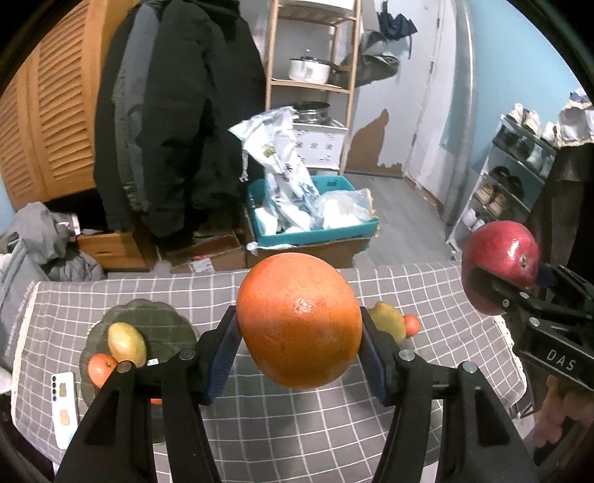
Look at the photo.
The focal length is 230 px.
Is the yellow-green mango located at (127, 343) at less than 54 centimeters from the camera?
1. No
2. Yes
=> 2.
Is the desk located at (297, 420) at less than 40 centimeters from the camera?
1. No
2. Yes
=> 2.
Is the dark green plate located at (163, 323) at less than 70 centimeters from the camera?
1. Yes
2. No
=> 1.
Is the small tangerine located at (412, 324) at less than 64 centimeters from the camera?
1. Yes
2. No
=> 1.
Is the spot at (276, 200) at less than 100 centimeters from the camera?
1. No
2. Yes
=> 2.
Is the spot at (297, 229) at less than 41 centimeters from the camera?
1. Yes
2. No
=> 2.
